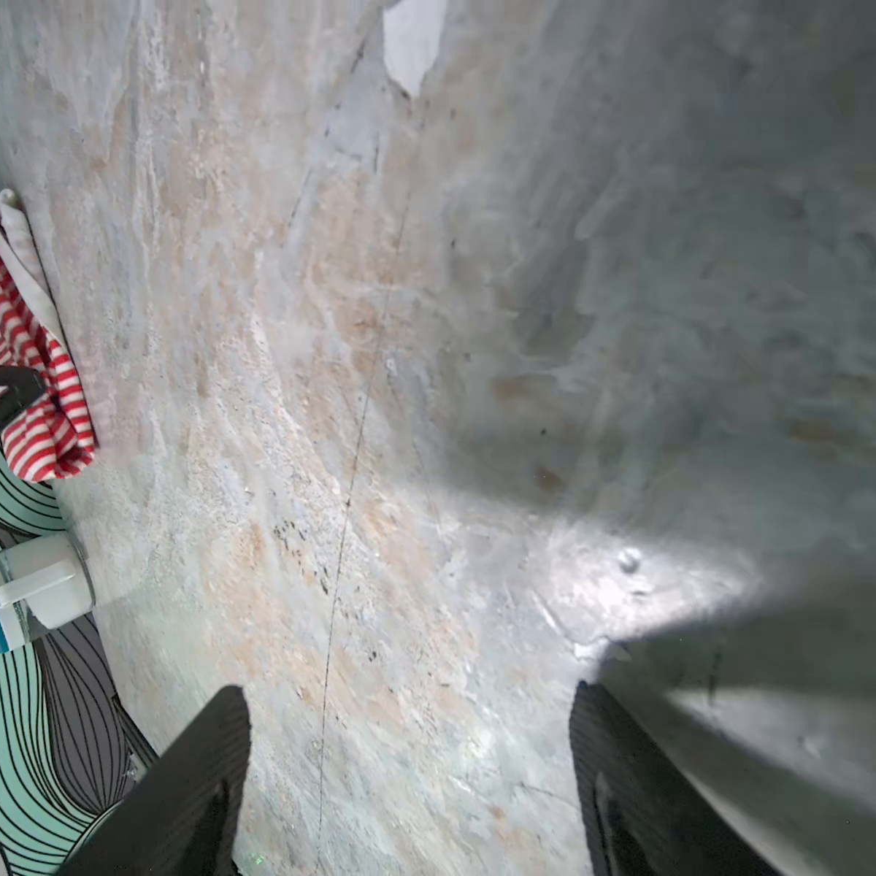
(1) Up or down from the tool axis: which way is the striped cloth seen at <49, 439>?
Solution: down
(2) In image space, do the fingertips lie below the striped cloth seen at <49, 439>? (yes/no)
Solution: yes
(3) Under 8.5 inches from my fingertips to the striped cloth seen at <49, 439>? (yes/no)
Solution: no
